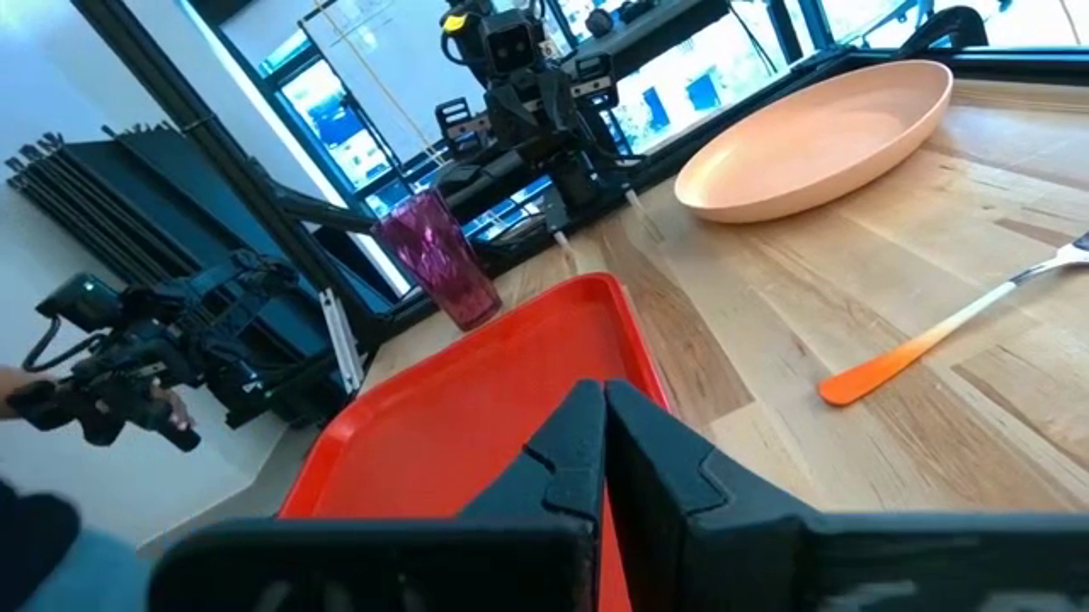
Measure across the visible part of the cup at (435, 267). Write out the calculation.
True size ≈ 7.1 cm
Endpoints: (418, 283), (465, 241)
Size in the image = √((465 - 418)² + (283 - 241)²) = 63 px
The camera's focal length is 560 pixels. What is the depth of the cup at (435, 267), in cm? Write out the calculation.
Distance from the camera = focal length · true size / size in the image = 560 · 7.1 / 63 = 63.1 cm
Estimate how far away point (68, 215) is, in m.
1.927
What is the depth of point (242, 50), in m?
3.283
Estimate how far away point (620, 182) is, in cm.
73.6
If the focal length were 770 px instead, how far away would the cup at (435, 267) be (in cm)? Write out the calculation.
Distance from the camera = focal length · true size / size in the image = 770 · 7.1 / 63 = 86.8 cm
